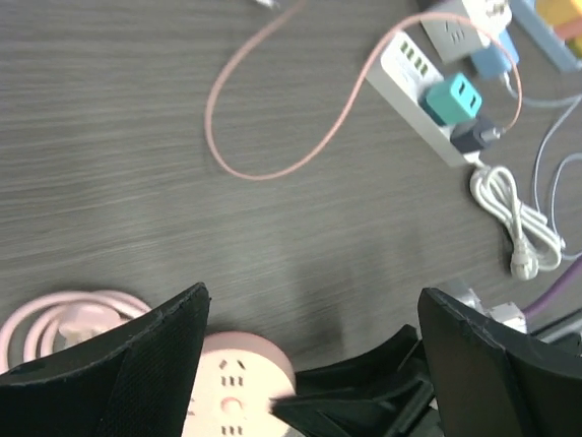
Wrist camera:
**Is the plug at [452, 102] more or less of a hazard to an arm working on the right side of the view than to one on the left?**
More.

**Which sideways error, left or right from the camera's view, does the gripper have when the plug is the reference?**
Left.

